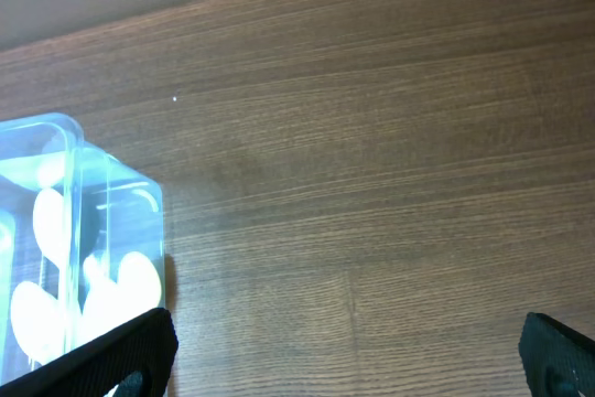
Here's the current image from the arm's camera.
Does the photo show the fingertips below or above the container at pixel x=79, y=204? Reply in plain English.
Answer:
The fingertips appear below the container at pixel x=79, y=204 in the photo.
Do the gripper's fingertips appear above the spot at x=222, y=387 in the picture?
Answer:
Yes.
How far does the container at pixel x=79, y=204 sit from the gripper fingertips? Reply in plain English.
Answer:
The gap from the gripper tips to the container is around 19.1 centimeters.
